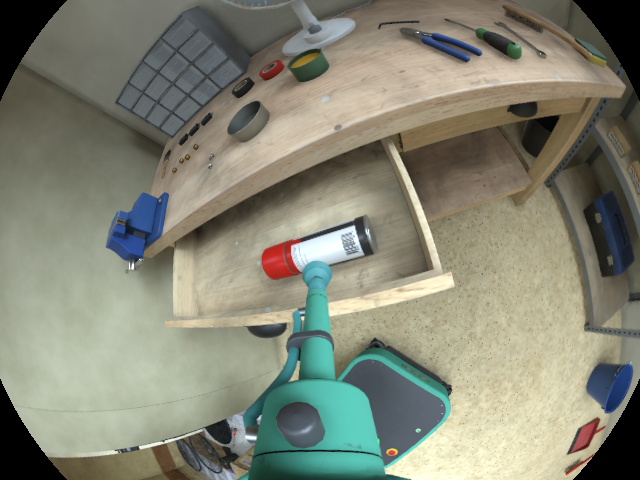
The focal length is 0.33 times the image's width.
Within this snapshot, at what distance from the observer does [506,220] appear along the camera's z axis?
2.569 ft

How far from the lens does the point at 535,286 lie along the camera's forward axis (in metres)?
0.634

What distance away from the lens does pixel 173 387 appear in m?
0.523

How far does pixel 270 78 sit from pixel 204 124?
23.1 cm

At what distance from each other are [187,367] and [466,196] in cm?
133.3

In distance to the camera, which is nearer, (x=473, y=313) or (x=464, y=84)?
(x=464, y=84)

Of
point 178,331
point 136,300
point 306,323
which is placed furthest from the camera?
point 178,331

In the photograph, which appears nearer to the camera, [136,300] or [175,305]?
[175,305]

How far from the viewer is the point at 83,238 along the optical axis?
0.383 m

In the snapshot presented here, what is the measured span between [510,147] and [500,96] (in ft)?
2.646

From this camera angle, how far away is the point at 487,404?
57.8 centimetres

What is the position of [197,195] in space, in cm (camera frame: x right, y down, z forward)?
(-24.3, -8.8, 36.3)

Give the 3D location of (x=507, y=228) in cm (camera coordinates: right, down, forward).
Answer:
(96.1, -5.9, 77.4)

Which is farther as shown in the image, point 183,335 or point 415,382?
point 183,335

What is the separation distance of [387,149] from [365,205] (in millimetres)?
111

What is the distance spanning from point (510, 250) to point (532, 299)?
288 mm

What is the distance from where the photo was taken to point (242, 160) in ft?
1.048

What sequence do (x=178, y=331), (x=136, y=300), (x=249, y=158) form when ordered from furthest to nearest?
(x=178, y=331) > (x=136, y=300) > (x=249, y=158)

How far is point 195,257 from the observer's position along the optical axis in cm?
57.0

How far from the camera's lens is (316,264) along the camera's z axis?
0.223 meters

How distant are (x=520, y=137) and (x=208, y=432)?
3.470 m

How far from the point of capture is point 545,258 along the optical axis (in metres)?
0.630

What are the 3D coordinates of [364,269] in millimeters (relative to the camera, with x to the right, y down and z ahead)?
(75, 50, 349)
